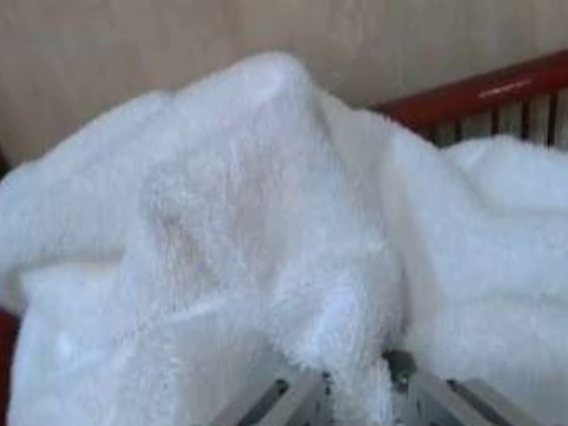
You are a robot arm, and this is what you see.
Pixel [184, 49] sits 30.8 cm from the camera.
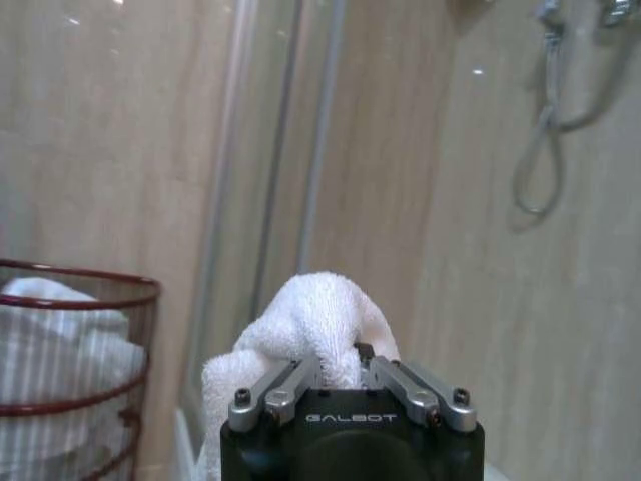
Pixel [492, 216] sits 109.7 cm from the camera.
